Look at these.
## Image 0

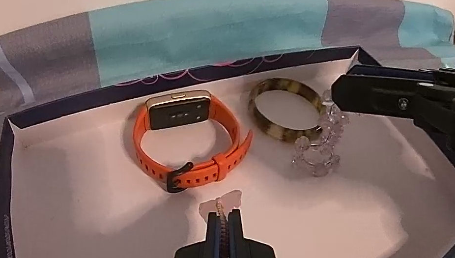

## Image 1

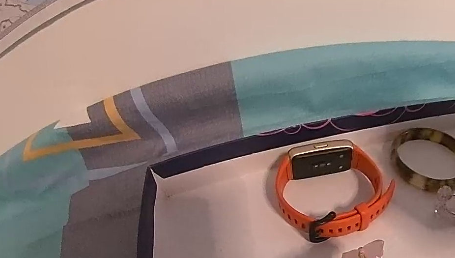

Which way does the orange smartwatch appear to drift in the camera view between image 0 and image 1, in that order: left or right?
Right
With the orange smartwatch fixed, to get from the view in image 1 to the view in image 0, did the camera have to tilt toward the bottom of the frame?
Yes
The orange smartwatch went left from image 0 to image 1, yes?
No
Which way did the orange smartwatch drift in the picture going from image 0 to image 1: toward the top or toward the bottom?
Toward the bottom
